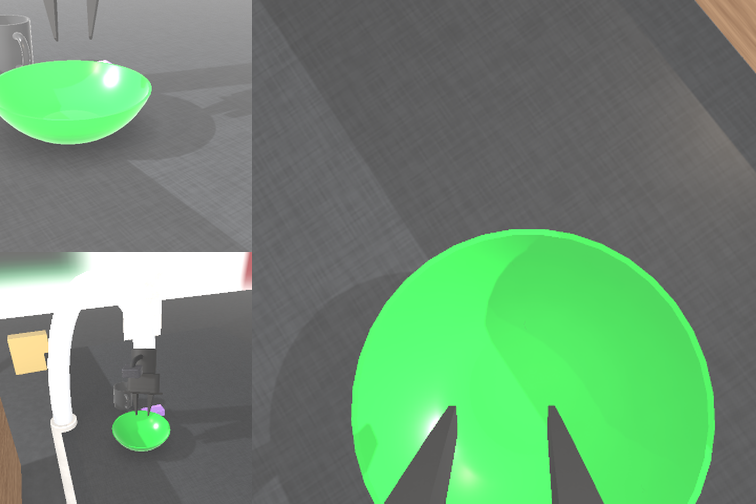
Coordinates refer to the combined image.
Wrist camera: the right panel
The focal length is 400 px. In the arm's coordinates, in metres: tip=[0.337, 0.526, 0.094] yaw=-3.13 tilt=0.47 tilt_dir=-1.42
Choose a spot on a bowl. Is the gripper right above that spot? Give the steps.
Bowl: pixel (523, 358)
Where the gripper would land: (521, 376)
Error right in the picture ≈ 0.001 m
Error up in the picture ≈ 0.010 m
Picture right, in the arm's axes = (cos(yaw), sin(yaw)) = (cos(-3.13), sin(-3.13)) = (-1.000, -0.012)
Picture up, in the arm's axes = (-sin(yaw), cos(yaw)) = (0.012, -1.000)
Move = error right * picture right + error up * picture up = 0.001 * (-1.000, -0.012) + 0.010 * (0.012, -1.000) = (-0.001, -0.010) m
New position = tip + move = (0.337, 0.526) + (-0.001, -0.010) = (0.336, 0.516) m
Length of the move = sqrt((-0.001)^2 + (-0.010)^2) = 0.010 m
Lined up (within 0.02 m)? 0.010 < 0.02, so yes
